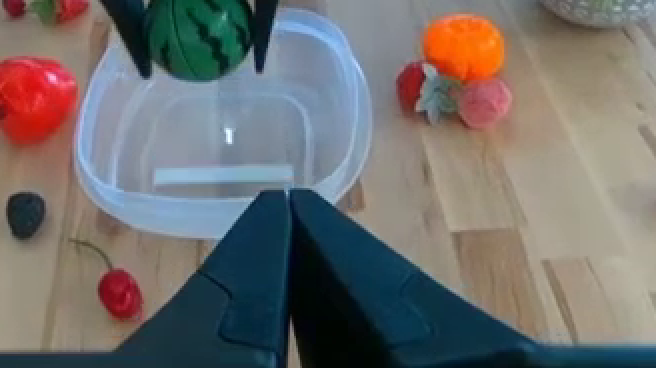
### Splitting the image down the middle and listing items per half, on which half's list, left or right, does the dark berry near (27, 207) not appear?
right

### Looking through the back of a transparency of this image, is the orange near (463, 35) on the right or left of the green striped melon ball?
left

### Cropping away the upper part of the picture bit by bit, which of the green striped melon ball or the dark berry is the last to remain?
the dark berry

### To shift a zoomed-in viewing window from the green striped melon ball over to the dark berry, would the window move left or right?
left

